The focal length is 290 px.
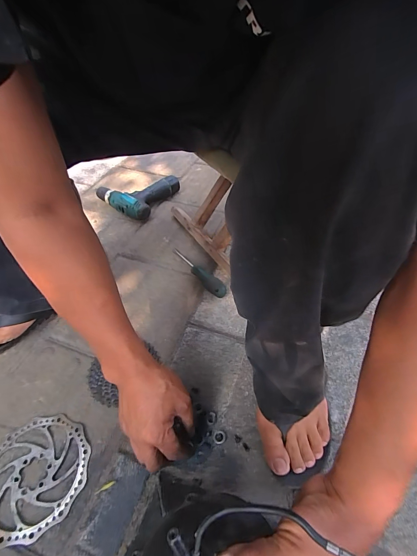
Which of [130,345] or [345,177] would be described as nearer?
[345,177]

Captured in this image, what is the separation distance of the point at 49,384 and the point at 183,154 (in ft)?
2.876

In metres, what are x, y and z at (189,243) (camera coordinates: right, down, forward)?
(-0.047, -0.092, 0.758)

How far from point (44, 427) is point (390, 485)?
48.0 centimetres

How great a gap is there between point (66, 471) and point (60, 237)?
1.140ft

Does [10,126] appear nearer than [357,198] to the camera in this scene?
No

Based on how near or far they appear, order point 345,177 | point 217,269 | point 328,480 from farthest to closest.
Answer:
point 217,269 > point 328,480 > point 345,177

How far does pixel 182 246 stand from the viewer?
0.752 metres

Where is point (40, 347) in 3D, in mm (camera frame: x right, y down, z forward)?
(-323, 132, 579)

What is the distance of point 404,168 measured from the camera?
0.153 m

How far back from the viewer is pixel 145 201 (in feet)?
2.744

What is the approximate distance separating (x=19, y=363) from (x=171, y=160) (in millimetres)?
803

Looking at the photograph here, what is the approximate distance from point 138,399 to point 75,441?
0.543 ft

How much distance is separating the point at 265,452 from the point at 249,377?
124mm

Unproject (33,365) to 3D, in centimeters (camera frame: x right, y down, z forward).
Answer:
(-32.1, 16.1, 55.7)

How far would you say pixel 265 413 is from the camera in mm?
437

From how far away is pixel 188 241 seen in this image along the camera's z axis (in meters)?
0.761

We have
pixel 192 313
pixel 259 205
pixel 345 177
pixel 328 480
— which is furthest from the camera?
pixel 192 313

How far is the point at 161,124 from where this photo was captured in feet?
1.330

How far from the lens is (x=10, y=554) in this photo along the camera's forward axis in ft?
1.259

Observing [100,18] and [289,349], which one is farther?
[289,349]

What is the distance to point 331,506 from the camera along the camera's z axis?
0.260 m

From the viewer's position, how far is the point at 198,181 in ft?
3.150
